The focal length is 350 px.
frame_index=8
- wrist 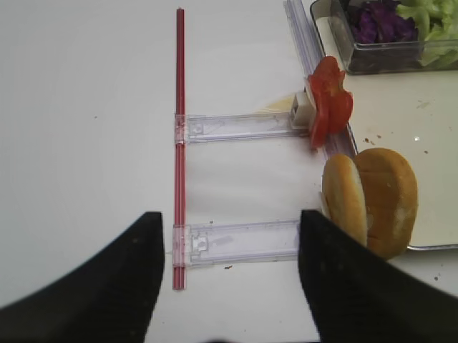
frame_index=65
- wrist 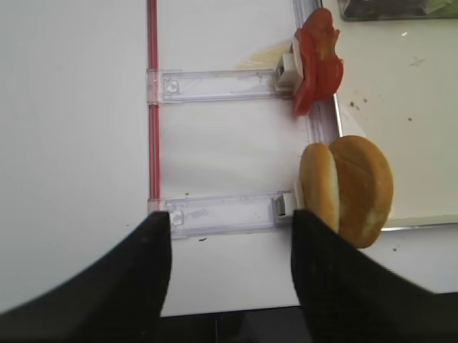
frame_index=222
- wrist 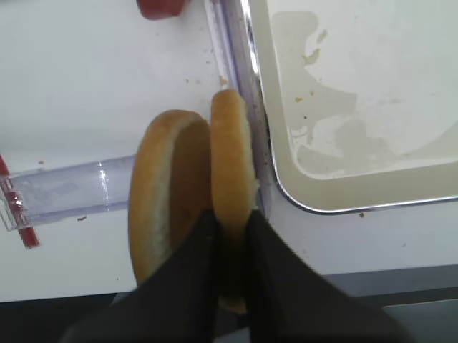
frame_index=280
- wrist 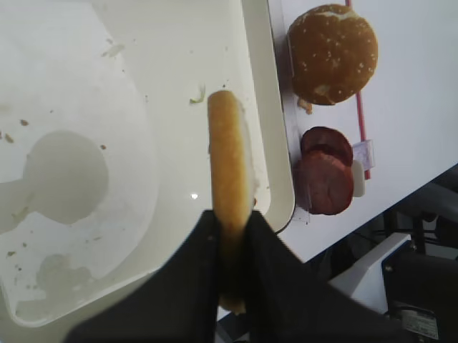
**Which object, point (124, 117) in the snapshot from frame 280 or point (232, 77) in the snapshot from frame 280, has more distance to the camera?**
point (232, 77) in the snapshot from frame 280

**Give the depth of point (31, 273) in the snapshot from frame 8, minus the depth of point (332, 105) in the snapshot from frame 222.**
12 centimetres

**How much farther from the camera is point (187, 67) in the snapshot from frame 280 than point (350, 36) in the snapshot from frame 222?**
11 centimetres

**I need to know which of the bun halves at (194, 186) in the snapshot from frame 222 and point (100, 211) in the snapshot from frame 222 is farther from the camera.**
point (100, 211) in the snapshot from frame 222

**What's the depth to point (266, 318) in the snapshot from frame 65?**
33 centimetres

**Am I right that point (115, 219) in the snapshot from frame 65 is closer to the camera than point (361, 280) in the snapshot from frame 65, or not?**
no

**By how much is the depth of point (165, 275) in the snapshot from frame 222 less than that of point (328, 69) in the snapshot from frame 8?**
31 centimetres

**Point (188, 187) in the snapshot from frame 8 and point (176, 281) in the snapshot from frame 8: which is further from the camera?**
point (188, 187) in the snapshot from frame 8

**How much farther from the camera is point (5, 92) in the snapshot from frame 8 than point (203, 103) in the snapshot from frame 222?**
23 centimetres

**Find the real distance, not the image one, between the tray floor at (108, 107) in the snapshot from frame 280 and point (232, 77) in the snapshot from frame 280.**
12 centimetres

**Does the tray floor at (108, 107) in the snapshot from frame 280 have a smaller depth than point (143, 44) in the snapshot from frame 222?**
no

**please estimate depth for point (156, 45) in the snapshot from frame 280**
27 centimetres

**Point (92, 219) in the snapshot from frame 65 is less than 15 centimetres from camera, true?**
no

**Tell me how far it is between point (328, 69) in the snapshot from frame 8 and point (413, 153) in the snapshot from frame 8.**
13 centimetres

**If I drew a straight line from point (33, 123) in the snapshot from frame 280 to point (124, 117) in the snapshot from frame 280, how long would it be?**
6 centimetres

